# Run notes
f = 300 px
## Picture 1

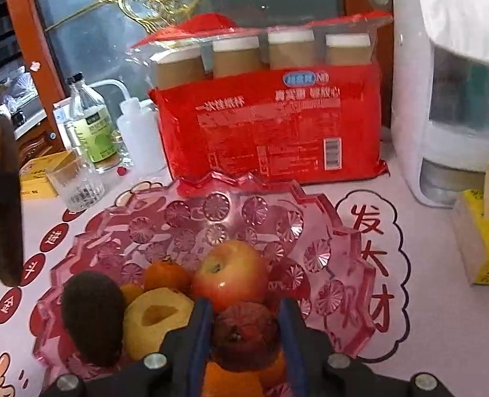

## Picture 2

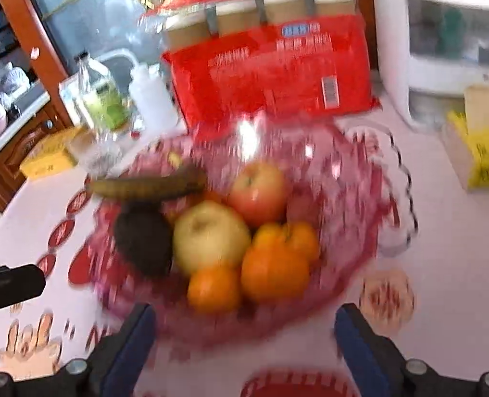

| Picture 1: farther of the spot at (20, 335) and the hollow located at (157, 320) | the spot at (20, 335) |
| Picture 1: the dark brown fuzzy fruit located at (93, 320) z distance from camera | 18.1 centimetres |
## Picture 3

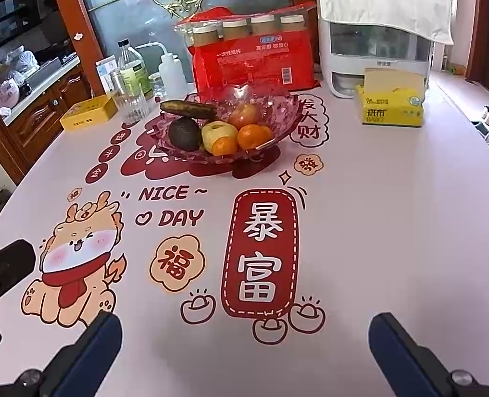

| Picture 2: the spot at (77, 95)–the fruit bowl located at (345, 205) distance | 60.4 centimetres |
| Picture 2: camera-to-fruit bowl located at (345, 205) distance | 24.5 centimetres |
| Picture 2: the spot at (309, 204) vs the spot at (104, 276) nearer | the spot at (104, 276) |
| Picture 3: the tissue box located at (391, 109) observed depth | 51.2 centimetres |
